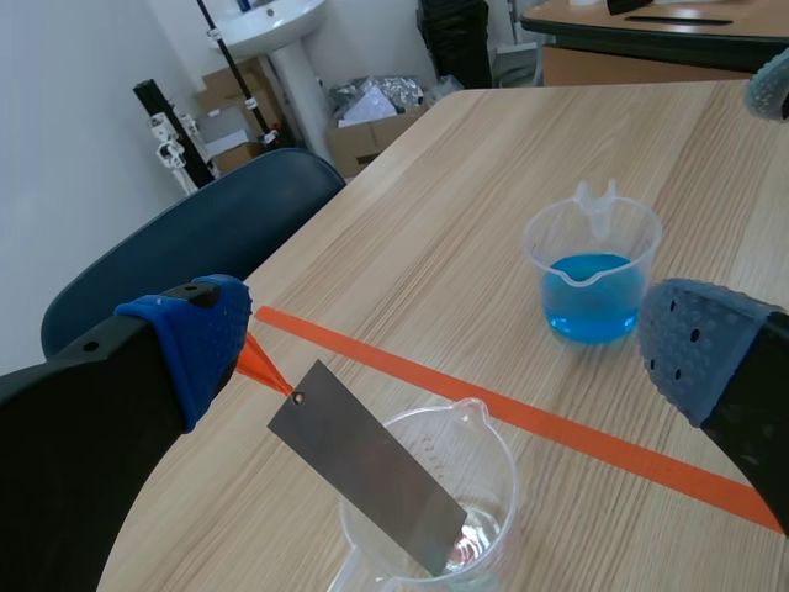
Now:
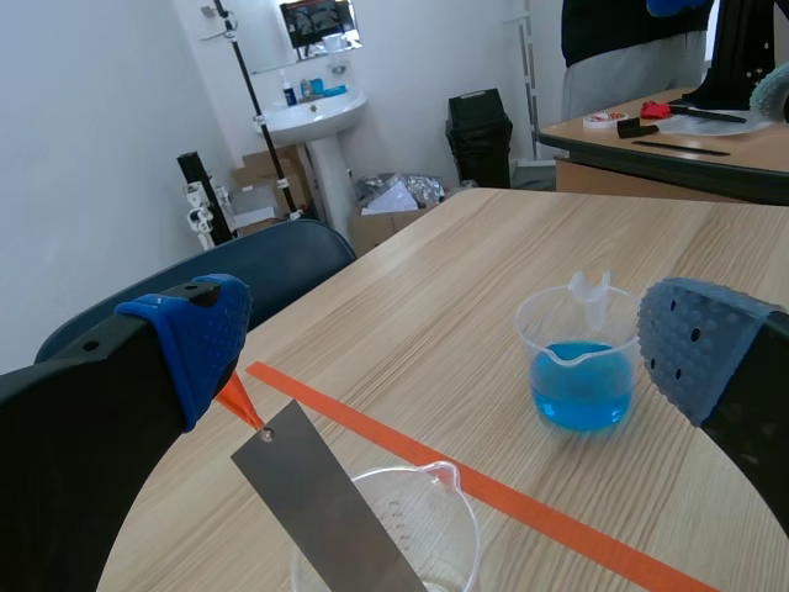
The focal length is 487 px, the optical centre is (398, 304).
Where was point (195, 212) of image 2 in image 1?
[164, 147]
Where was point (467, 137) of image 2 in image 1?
[441, 26]
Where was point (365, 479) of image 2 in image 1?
[396, 422]
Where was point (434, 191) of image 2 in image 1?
[412, 92]
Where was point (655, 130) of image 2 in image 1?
[648, 1]
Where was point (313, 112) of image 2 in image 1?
[271, 17]
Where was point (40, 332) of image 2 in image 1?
[34, 294]
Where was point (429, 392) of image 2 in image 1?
[440, 319]
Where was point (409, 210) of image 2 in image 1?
[388, 116]
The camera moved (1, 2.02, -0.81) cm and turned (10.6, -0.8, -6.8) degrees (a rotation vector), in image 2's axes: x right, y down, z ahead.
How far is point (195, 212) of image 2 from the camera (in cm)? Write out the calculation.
In image 1: (164, 147)
Lens distortion: small
Corrected for the turn = (164, 147) rotated by (-10.6, 0.8, 6.8) degrees = (197, 218)
Shift in y = 218 − 212 = 6 px, too small to triangulate
Depth by eye ≈ 174.9 cm
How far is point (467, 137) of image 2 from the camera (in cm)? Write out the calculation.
In image 1: (441, 26)
Lens distortion: small
Corrected for the turn = (441, 26) rotated by (-10.6, 0.8, 6.8) degrees = (469, 141)
Shift in y = 141 − 137 = 4 px, too small to triangulate
Depth by eye ≈ 241.3 cm
